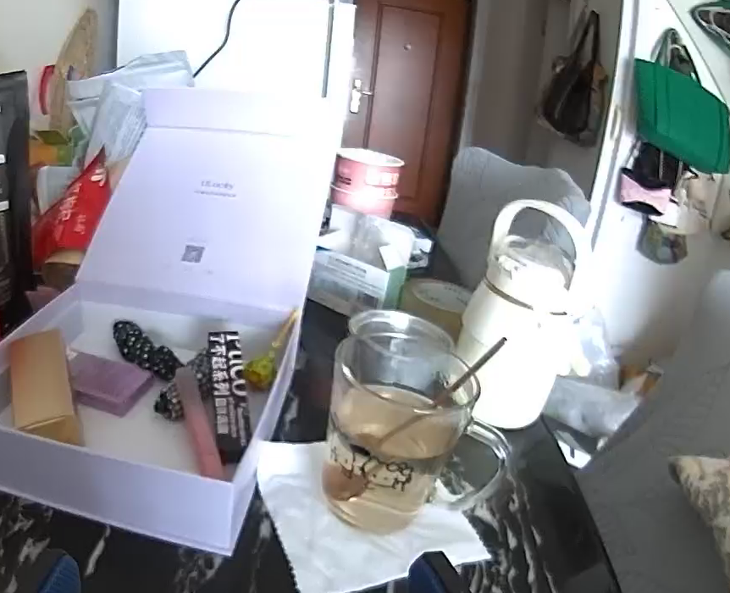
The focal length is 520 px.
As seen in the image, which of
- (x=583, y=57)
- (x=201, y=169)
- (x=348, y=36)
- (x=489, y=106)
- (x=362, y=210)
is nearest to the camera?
(x=201, y=169)

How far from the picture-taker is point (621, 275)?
6.689 ft

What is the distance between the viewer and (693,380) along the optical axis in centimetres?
51.0

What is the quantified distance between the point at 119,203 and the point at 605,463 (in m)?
0.630

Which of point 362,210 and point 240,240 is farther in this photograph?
point 362,210

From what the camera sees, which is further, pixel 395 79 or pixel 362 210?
pixel 395 79

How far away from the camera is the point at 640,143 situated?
5.821ft

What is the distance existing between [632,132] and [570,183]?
4.329ft

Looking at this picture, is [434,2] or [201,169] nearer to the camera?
[201,169]

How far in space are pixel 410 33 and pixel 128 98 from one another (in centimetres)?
361.1

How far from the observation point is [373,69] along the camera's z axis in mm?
3805

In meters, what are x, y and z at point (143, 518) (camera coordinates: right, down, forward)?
(-0.130, 0.130, 0.268)

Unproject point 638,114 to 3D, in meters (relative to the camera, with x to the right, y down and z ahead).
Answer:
(1.045, -0.719, 1.687)

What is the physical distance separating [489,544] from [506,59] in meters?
3.476

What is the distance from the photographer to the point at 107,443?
334 millimetres

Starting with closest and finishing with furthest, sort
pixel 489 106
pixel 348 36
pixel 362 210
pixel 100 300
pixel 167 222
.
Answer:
pixel 100 300, pixel 167 222, pixel 362 210, pixel 348 36, pixel 489 106

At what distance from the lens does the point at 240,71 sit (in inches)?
40.92

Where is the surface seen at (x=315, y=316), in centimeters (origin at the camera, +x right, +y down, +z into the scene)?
(-5.7, 2.3, 60.0)

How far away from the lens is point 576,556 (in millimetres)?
330

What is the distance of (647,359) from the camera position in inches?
84.53

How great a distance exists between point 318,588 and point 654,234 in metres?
2.109

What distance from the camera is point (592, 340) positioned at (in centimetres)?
204.9

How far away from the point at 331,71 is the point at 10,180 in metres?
0.804
